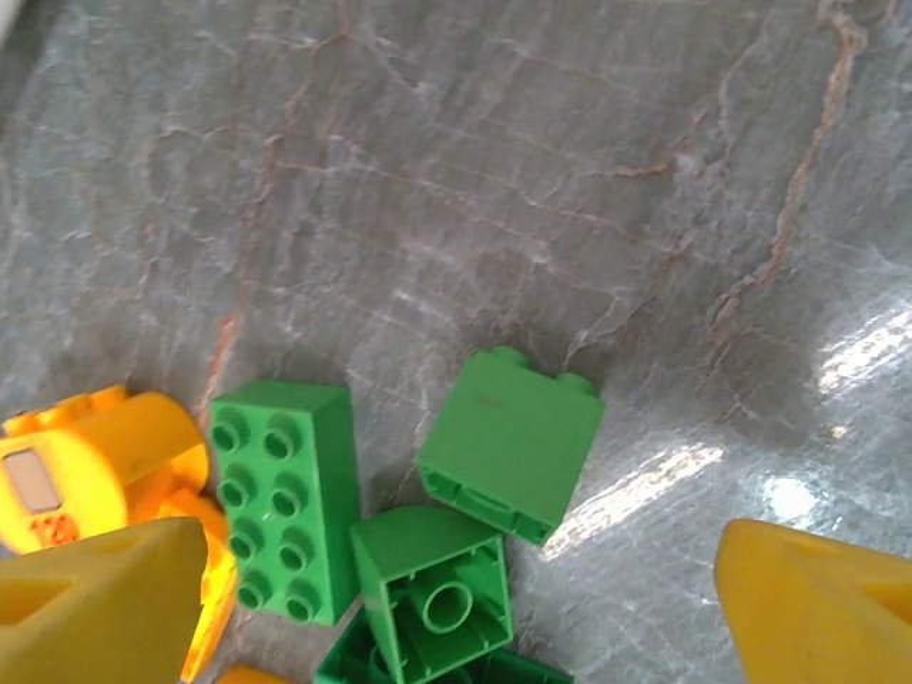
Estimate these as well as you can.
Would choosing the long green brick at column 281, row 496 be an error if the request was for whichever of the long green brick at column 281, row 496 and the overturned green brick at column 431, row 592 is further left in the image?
No.
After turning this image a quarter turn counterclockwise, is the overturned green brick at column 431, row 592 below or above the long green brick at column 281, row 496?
Above.
